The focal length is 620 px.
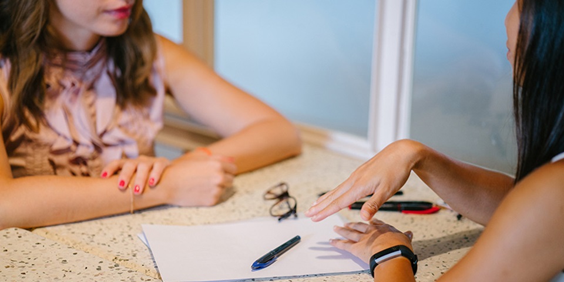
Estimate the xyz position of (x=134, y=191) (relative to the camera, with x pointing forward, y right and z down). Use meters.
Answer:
(1.19, -0.28, 0.10)

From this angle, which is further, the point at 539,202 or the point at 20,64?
the point at 20,64

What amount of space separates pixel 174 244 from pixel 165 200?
0.19 m

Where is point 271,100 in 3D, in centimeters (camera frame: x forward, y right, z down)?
(202, -3, -13)

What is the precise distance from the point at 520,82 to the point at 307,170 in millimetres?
736

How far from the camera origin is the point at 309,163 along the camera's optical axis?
5.06 ft

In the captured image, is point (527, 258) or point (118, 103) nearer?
point (527, 258)

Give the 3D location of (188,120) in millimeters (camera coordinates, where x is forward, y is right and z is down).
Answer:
(2160, -329, -73)

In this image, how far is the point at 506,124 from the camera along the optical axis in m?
1.32

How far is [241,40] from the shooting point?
2.05m

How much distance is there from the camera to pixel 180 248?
1022 mm

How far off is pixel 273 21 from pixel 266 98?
265mm

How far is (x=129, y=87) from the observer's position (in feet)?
4.77

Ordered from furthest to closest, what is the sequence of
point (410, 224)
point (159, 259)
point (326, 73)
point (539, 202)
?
1. point (326, 73)
2. point (410, 224)
3. point (159, 259)
4. point (539, 202)

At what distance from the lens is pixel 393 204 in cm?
122

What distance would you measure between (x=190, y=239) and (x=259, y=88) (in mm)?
1049

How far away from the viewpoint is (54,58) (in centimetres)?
137

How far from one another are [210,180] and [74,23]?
0.48m

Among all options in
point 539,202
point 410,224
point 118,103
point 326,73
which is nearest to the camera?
point 539,202

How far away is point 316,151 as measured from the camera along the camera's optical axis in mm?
1663

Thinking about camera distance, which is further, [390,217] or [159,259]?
[390,217]

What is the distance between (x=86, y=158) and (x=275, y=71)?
0.74 meters

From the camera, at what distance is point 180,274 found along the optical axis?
3.03 ft
